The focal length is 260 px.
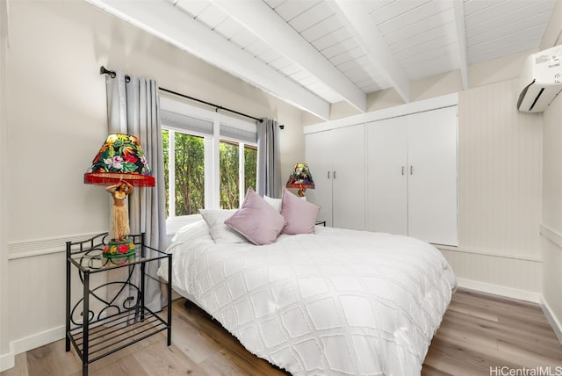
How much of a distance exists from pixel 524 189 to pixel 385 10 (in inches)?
86.3

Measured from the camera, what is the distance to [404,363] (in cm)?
104

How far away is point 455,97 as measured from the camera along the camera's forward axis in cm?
290

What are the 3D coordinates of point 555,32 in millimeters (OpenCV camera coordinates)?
(2143, -1211, 1997)

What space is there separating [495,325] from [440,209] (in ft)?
4.24

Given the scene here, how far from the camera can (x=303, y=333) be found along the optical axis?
3.96 feet

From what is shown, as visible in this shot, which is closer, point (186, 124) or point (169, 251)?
point (169, 251)

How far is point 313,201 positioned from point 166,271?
8.26 ft

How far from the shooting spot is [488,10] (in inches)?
81.3

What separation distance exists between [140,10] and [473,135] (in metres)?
3.33

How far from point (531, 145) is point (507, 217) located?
74 centimetres

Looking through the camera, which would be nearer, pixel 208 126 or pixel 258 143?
pixel 208 126

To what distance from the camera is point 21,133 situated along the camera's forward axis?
65.7 inches

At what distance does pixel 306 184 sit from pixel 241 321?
216 centimetres

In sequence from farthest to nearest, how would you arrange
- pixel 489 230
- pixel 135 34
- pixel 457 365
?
pixel 489 230 > pixel 135 34 > pixel 457 365

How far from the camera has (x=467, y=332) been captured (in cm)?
191

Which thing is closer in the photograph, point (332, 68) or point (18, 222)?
point (18, 222)

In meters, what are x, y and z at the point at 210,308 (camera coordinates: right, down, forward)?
(-0.47, 0.81, 1.71)

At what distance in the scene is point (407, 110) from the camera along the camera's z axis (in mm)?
3207

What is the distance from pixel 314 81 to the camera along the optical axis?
3246 mm

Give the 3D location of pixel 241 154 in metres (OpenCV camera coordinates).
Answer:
(-0.51, -0.43, 3.27)

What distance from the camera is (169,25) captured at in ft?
6.37

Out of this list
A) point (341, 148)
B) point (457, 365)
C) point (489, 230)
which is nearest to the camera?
point (457, 365)
